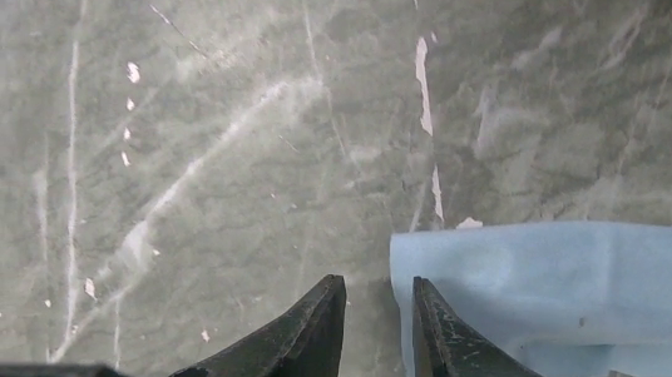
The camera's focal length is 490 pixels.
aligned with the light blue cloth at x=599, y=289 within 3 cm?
no
